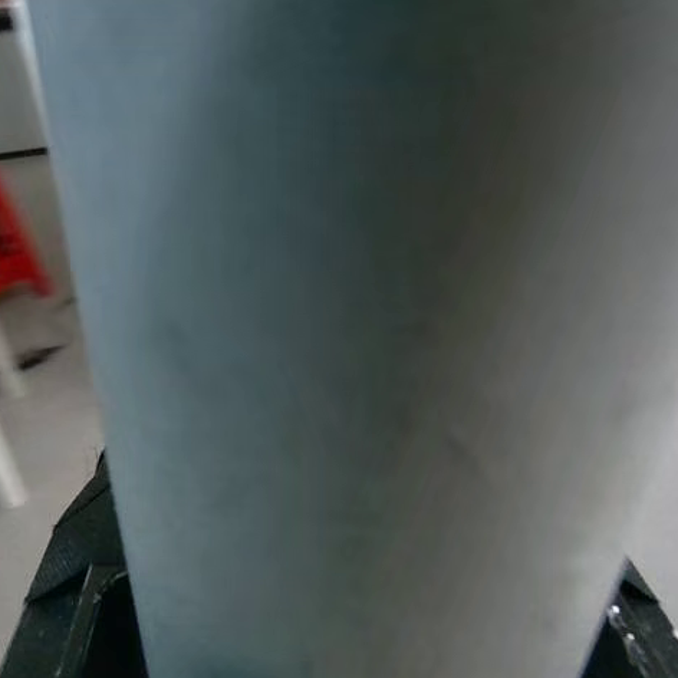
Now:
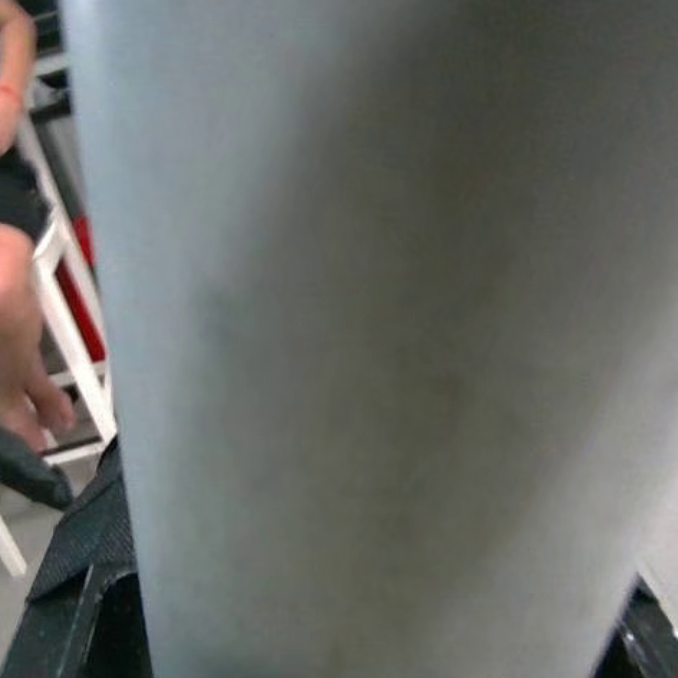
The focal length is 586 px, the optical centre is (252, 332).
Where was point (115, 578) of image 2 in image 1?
on the gripper
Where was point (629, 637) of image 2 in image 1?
on the gripper
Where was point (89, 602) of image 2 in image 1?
on the gripper
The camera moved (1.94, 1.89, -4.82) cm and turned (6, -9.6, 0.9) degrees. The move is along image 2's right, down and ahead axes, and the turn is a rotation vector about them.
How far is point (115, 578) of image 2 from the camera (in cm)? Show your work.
Same point in image 1: it moves with the camera, so can't triangulate
Depth by eye ≈ 6.2 cm
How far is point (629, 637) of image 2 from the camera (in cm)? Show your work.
Same point in image 1: it moves with the camera, so can't triangulate
Depth by eye ≈ 6.2 cm
